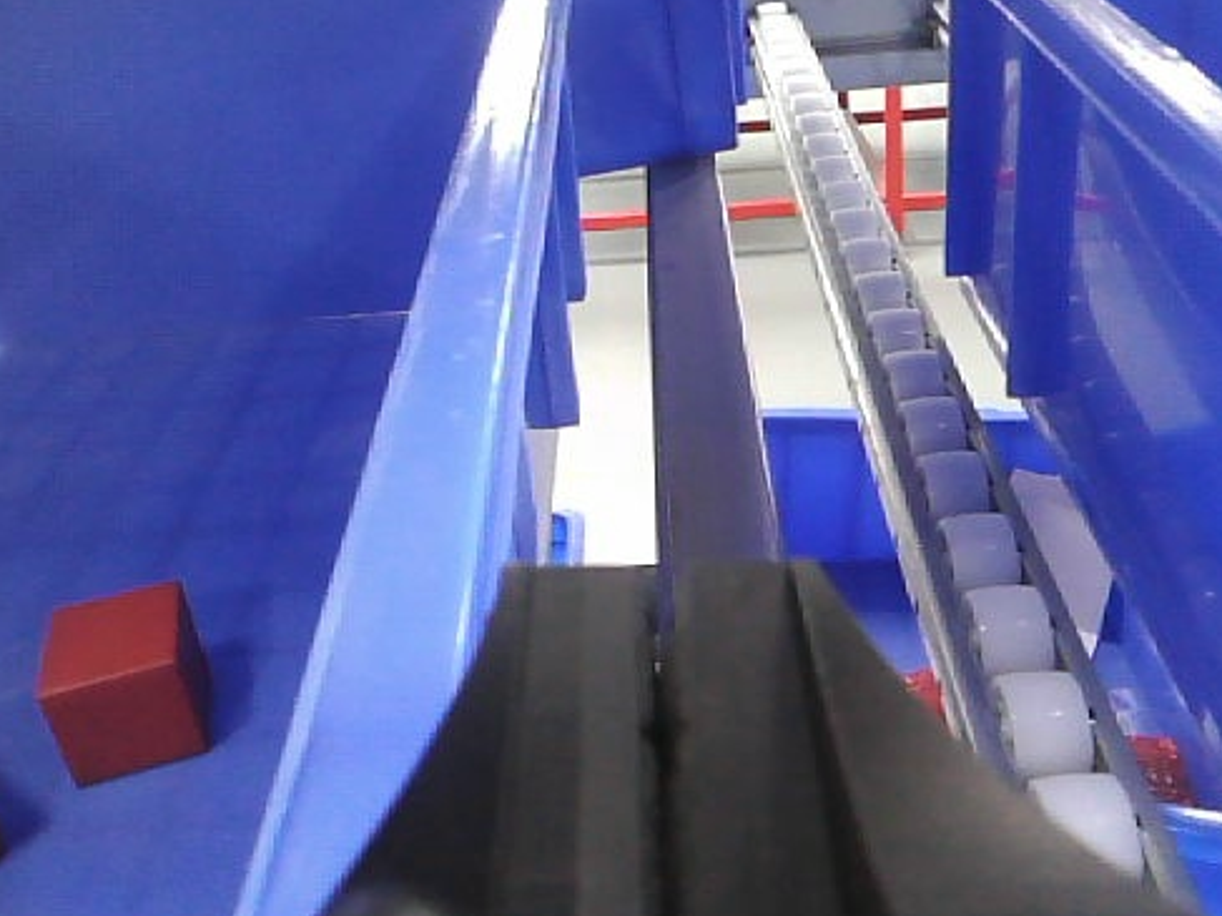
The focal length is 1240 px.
Query: Tell me the width of the red cube located at <124, 681> in the real world. Give it in inches.
Result: 1.7 in.
Query: What's the depth of the red cube located at <124, 681> in this frame? Give it in inches.
Result: 12.7 in.
